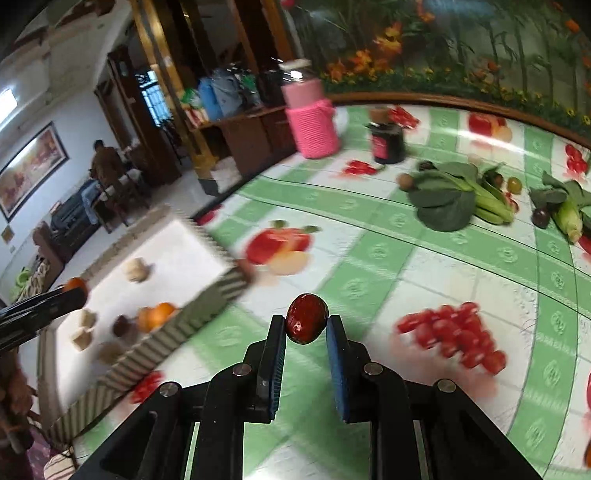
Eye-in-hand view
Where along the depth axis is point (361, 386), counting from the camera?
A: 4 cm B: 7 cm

B

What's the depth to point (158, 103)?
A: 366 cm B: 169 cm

A

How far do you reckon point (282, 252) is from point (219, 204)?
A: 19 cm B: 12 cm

A

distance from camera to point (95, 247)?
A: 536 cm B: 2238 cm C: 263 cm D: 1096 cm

C

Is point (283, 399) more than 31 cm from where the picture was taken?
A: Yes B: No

B

